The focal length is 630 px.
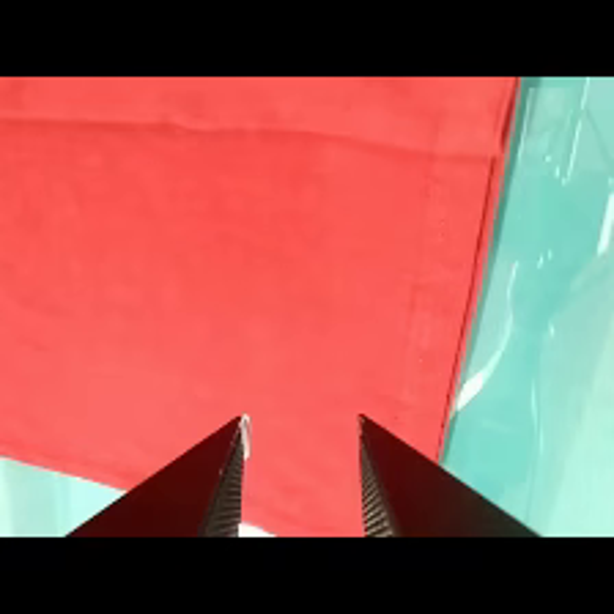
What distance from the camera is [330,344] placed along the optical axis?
0.319 m

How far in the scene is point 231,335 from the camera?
0.335m

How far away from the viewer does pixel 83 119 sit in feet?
1.031

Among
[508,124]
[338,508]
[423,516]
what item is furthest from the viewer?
[338,508]

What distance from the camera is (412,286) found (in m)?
0.295

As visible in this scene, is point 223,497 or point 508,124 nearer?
point 223,497

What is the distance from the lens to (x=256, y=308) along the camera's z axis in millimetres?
324

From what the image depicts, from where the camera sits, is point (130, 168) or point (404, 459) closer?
point (404, 459)

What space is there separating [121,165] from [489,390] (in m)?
0.213

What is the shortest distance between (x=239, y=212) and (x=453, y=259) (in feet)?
0.339

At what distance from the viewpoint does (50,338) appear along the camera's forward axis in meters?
0.375

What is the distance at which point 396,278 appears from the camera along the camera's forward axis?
0.296 meters

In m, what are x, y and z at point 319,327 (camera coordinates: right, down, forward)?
(0.027, -0.007, 0.317)

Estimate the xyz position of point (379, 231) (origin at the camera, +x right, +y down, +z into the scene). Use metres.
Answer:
(0.052, -0.050, 0.290)

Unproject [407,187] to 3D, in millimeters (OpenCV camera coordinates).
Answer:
(62, -68, 278)

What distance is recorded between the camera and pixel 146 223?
0.325 meters

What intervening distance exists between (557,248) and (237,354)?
0.535ft

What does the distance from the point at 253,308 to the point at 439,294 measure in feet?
0.305

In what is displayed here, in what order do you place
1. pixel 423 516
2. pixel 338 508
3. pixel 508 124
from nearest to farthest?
pixel 423 516
pixel 508 124
pixel 338 508

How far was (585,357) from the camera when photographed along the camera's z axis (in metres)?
0.284

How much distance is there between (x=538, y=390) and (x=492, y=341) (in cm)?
3.3

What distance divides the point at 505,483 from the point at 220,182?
208 mm

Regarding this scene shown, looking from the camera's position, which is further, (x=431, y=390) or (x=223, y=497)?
(x=431, y=390)
